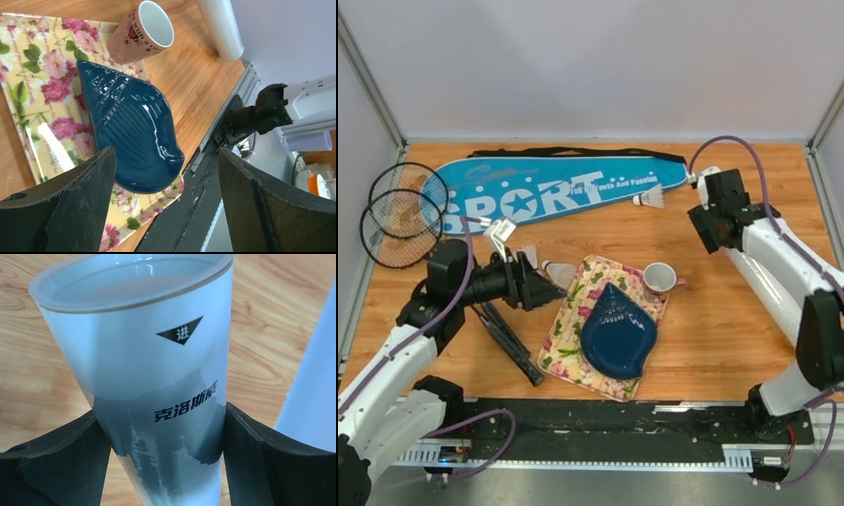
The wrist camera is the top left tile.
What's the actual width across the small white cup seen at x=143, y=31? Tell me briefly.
Something like 5.9 centimetres.
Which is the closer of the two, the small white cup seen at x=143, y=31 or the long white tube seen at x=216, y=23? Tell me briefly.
The small white cup, by the look of it.
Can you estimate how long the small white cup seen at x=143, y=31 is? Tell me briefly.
10.2 centimetres, roughly.
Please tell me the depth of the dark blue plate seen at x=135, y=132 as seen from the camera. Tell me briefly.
The camera is 34.3 centimetres from the dark blue plate seen at x=135, y=132.
